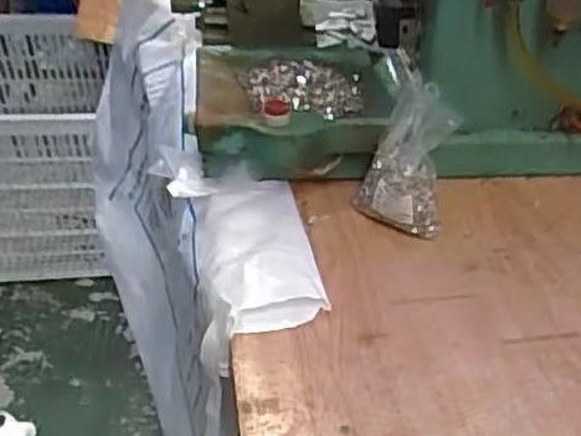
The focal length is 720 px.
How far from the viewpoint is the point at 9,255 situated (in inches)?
63.70

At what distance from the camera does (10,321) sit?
5.226 ft

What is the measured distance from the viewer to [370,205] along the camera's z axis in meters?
0.61

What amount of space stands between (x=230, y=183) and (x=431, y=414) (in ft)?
0.95

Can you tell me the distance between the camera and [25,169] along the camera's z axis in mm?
1507

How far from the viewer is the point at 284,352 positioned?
496 mm

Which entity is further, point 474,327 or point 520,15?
point 520,15

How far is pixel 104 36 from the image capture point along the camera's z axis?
5.515 feet

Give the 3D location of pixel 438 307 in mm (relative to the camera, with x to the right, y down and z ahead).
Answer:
(113, 68, 531)

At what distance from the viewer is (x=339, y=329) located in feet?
1.69

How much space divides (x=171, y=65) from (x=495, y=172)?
42.3 centimetres

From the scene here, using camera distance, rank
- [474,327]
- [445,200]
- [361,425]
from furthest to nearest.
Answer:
[445,200]
[474,327]
[361,425]

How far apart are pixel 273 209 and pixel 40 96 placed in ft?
4.94

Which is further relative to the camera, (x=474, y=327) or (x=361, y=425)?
(x=474, y=327)

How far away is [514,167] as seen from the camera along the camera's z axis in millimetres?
677

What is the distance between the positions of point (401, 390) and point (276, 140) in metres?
0.23

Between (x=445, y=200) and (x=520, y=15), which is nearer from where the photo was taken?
(x=520, y=15)

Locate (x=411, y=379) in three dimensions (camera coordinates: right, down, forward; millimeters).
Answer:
(82, 109, 471)

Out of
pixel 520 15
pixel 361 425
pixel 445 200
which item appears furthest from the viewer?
pixel 445 200

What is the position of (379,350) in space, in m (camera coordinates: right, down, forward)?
(0.063, 0.094, 0.493)

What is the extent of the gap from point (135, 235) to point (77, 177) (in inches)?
20.46

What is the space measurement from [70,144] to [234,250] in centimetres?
96.3

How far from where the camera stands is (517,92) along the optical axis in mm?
646
